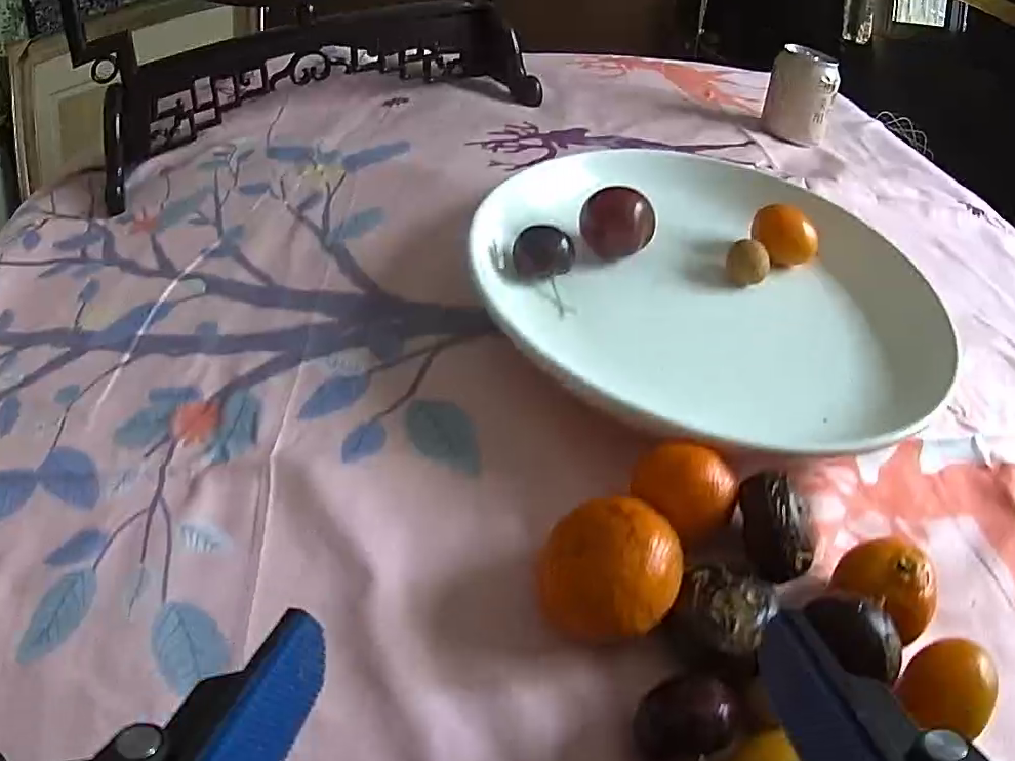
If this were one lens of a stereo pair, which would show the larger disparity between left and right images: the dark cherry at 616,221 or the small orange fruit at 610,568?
the small orange fruit
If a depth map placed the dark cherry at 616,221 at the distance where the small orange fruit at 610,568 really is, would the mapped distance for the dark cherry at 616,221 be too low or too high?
too low
